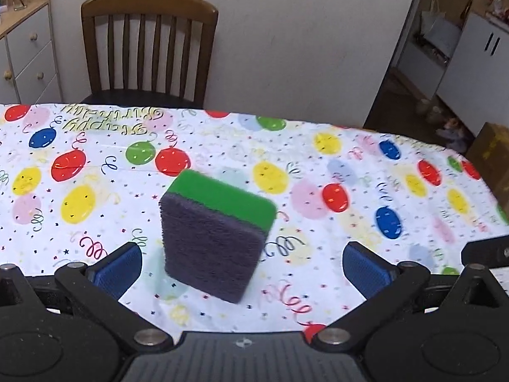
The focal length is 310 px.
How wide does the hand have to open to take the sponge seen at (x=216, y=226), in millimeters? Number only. 66
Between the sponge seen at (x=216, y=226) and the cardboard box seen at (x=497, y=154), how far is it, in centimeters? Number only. 184.5
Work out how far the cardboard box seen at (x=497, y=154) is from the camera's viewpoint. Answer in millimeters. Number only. 1319
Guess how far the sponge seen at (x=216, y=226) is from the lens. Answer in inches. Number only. 7.0
